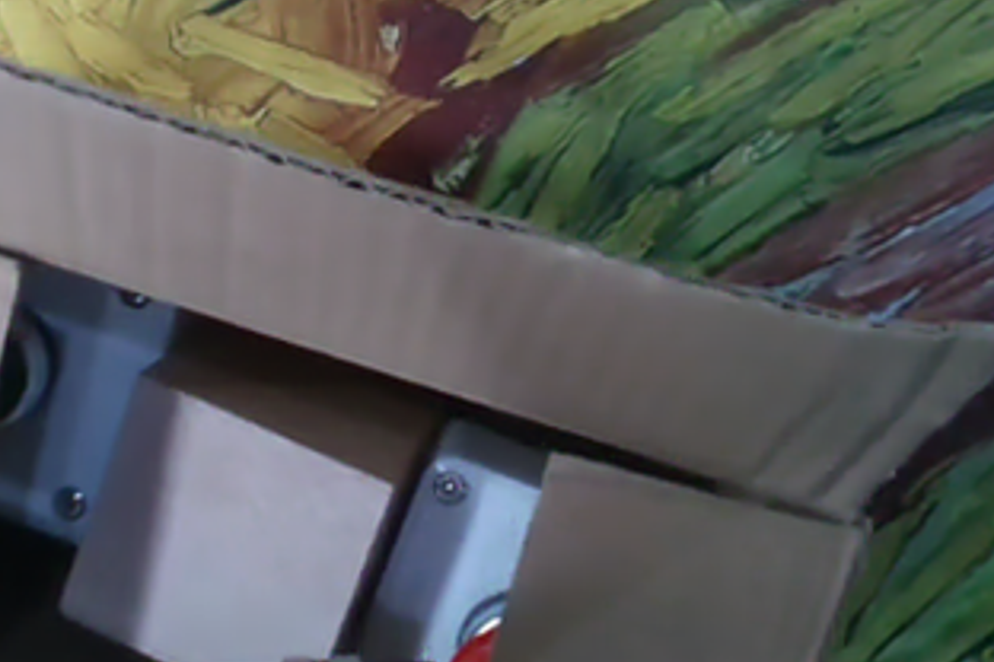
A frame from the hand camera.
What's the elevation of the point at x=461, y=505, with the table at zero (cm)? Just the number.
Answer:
8.3
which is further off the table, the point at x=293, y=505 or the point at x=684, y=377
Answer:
point at x=684, y=377
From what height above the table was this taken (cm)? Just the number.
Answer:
38.6
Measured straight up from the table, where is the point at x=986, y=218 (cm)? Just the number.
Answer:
0.0
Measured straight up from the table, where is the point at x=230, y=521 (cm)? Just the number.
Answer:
10.0
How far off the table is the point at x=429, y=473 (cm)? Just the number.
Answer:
8.2
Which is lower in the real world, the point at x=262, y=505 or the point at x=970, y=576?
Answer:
point at x=970, y=576
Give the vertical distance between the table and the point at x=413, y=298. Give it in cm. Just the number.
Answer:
14.9
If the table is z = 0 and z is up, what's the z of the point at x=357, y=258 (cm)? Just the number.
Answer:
15.2
